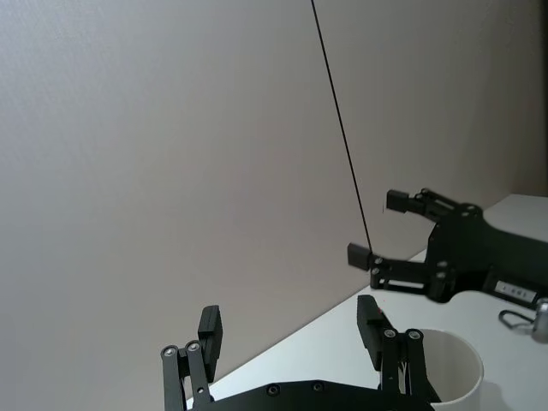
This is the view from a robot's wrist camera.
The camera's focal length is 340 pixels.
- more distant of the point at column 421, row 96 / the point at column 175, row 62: The point at column 421, row 96
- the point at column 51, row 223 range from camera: 37.4 centimetres
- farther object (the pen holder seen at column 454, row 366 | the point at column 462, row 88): The point at column 462, row 88
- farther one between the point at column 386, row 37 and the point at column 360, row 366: The point at column 386, row 37
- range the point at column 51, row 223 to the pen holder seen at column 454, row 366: 44.5 centimetres
